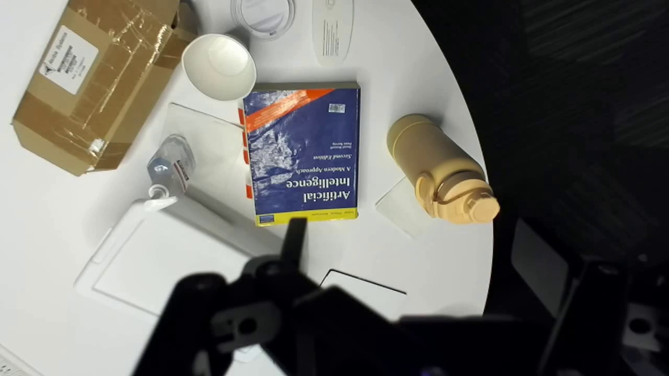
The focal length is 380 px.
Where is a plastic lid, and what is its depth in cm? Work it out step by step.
Pixel: (263, 16)
Edge pixels: (234, 19), (292, 19)
Apparent span = 292 - 234 = 58 px
True span ≈ 8.5 cm
Depth = focal length * true span / apparent span = 380 * 8.5 / 58 = 55.7 cm
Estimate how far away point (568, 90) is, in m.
1.50
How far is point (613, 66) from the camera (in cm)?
147.7
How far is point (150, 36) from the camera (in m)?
0.50
